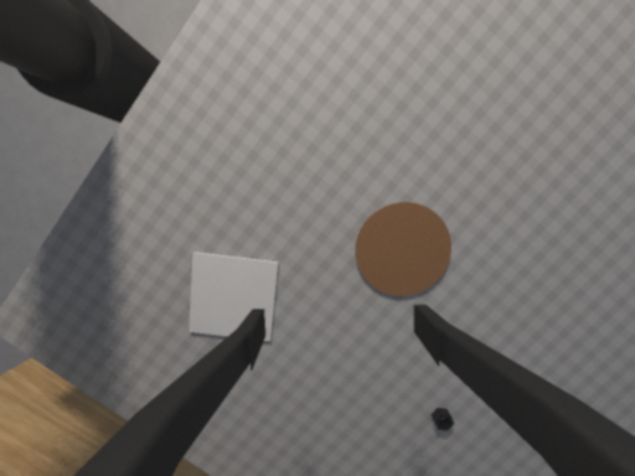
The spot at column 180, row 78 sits 9.6in from the camera.
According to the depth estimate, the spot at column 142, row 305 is 11.0in from the camera.
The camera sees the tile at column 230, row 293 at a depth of 10.7in.
